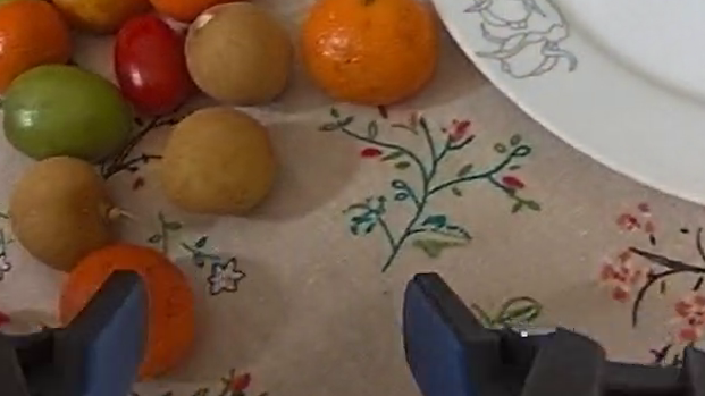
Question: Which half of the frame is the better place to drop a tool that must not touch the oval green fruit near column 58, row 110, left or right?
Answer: right

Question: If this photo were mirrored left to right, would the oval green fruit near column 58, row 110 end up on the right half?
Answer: yes

